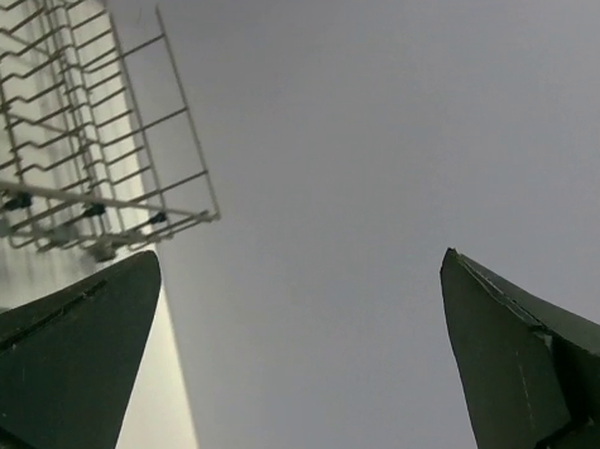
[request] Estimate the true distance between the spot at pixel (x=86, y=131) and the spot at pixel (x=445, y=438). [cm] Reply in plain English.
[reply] Straight line: 60.8 cm.
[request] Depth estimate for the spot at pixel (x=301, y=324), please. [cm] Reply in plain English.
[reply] Approximately 67.8 cm.
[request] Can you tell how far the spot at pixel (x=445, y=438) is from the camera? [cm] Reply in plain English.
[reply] 61.1 cm, roughly.
